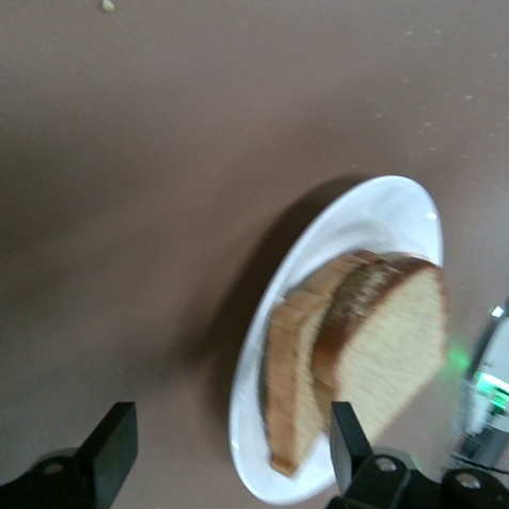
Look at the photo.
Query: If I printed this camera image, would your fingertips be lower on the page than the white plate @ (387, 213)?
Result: yes
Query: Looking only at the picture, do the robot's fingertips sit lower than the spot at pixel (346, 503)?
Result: no
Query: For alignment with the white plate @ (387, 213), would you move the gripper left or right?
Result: right
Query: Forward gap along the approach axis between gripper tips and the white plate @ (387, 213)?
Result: 11.3 centimeters
